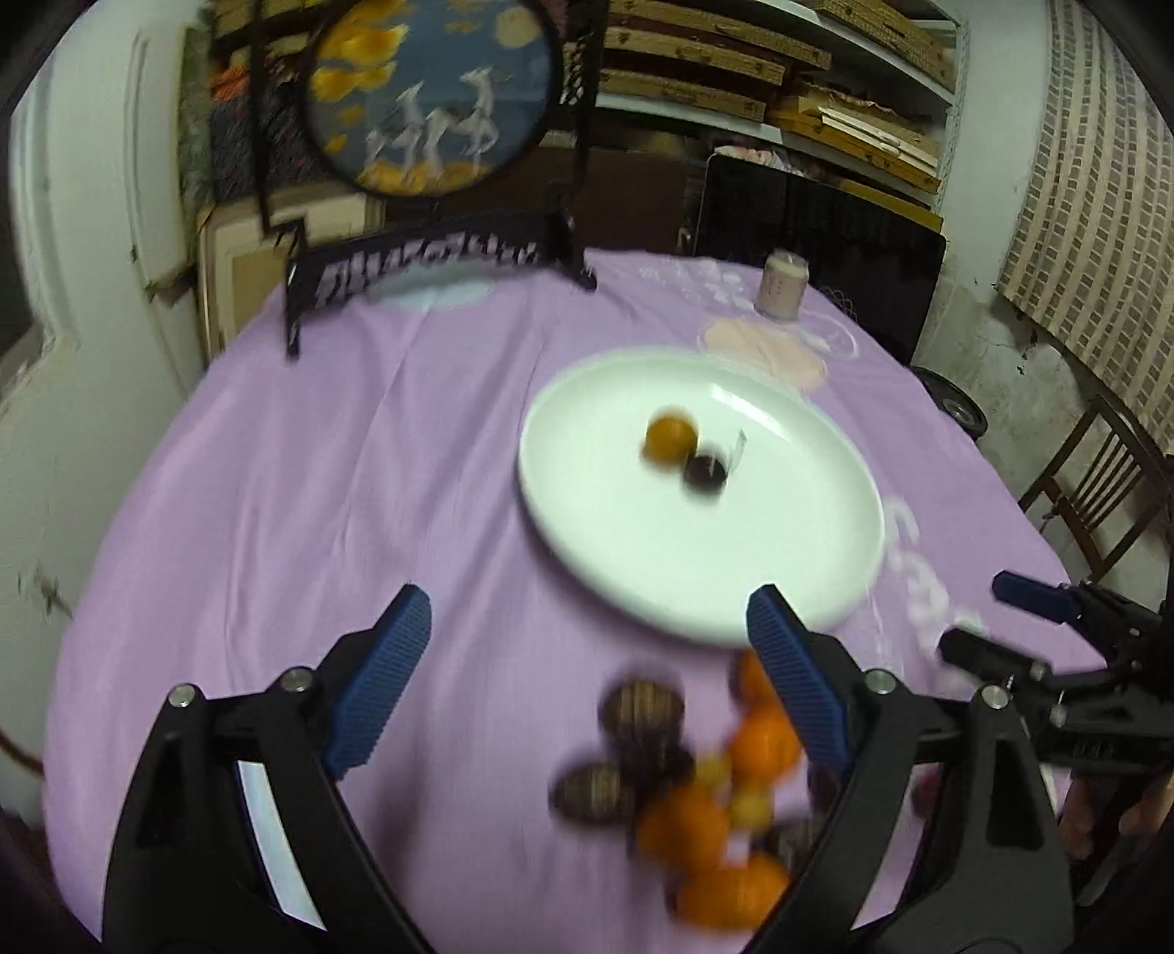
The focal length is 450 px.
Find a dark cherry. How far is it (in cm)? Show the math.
Position in the image: (704, 472)
Edge pixels: (683, 469), (727, 477)
Size in the image = √((727 − 683)² + (477 − 469)²) = 45 px
Actual size ≈ 3.0 cm
Depth = focal length × actual size ÷ size in the image = 450 × 3.0 ÷ 45 = 30.0 cm
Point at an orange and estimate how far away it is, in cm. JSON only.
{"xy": [670, 438], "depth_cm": 30.4}
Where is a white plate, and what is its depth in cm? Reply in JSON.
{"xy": [771, 573], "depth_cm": 25.6}
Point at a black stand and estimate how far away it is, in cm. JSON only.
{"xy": [434, 96], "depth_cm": 33.8}
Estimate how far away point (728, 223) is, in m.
1.08
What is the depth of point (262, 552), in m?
0.22
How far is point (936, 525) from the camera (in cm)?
30.3
